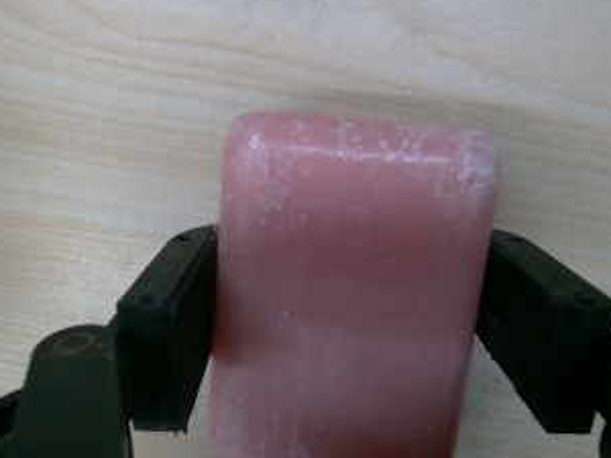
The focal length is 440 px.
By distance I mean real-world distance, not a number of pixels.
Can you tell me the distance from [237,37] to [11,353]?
0.361 ft

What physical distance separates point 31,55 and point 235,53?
0.054m

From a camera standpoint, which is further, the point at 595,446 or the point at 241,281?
the point at 595,446

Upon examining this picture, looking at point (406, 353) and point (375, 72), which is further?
point (375, 72)

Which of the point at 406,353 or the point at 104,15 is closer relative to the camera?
the point at 406,353

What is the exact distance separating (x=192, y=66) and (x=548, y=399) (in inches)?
4.06

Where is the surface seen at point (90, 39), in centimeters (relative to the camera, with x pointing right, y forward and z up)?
(-5.5, 11.2, 4.8)

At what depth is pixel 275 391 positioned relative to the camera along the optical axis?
77 mm

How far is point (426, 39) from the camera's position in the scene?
0.340 ft

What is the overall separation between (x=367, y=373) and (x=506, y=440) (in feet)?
0.219

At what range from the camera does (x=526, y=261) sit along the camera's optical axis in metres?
0.077

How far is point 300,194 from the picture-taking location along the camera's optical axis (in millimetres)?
71

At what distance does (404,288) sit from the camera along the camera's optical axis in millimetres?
73

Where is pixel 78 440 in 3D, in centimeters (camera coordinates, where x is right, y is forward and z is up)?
(-2.5, 4.9, -2.4)

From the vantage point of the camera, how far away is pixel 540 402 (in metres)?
0.071

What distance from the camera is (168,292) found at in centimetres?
7.0

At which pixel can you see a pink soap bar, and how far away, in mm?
(353,300), 74 mm

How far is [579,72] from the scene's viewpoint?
101 millimetres
